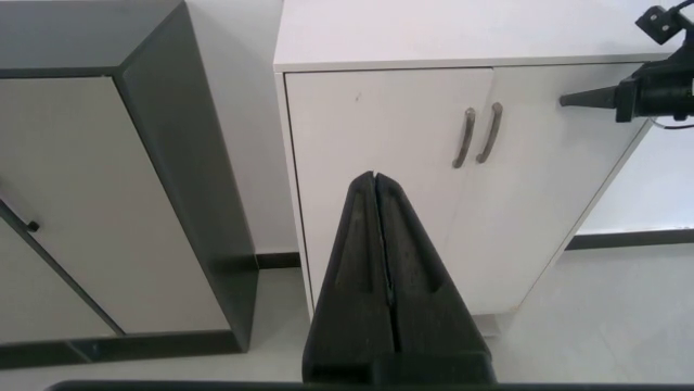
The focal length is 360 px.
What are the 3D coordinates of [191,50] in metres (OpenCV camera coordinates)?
(-0.254, -0.246, 0.577)

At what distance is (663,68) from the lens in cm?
34.2

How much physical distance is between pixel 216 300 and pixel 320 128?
0.435 m

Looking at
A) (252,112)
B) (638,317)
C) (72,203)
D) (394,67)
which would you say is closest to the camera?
(394,67)

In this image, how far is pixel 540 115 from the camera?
43.1 cm

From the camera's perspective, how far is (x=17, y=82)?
0.371 m

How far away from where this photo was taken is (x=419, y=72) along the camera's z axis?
0.385 metres

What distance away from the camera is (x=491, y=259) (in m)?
0.637

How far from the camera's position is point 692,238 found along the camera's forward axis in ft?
3.483

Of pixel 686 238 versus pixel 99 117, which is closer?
pixel 99 117

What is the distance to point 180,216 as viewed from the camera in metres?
0.527

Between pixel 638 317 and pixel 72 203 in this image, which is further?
pixel 638 317

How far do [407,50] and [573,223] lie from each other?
0.418 m

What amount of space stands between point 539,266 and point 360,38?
0.536 meters

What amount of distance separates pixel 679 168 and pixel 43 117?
1.258 m

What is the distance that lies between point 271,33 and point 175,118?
0.223 metres

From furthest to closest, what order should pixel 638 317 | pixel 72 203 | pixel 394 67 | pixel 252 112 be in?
1. pixel 638 317
2. pixel 252 112
3. pixel 72 203
4. pixel 394 67

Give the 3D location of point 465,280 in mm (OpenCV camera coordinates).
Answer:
(233, 156, 687)

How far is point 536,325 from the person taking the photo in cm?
89.3

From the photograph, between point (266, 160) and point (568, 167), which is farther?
point (266, 160)

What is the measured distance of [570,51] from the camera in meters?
0.393

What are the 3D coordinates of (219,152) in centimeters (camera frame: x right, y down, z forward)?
(-25.3, -9.6, 70.7)

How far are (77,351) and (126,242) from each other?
1.380 ft
